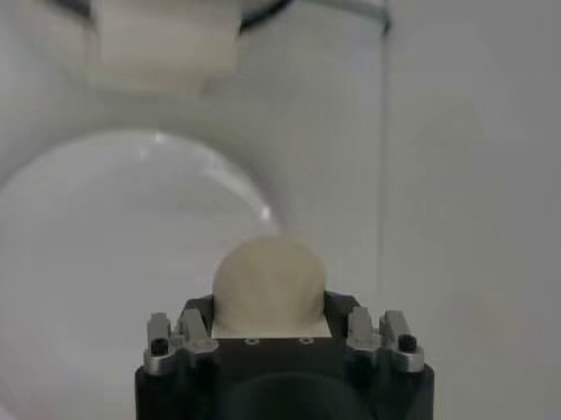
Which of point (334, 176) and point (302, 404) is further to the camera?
point (334, 176)

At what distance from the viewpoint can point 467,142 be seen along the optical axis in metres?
0.613

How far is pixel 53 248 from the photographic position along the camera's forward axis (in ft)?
1.151

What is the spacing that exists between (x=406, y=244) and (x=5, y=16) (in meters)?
0.544

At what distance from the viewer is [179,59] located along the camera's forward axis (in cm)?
22.1

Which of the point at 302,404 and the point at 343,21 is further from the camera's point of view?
the point at 343,21

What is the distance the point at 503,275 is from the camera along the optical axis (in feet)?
2.106

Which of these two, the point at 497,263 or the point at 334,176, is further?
the point at 497,263

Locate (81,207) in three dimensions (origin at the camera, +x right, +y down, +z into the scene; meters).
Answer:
(-0.199, -0.003, 0.362)

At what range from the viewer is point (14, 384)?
1.079 ft

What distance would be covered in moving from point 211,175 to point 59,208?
0.155m

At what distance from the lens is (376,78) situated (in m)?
0.541

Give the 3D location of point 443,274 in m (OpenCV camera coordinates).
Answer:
(0.246, 0.098, 0.586)

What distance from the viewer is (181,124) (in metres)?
0.416

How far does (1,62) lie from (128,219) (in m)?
0.190

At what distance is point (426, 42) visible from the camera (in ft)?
1.900

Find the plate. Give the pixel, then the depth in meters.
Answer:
(91, 274), 0.367 meters

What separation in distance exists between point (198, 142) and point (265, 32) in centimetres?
17.0
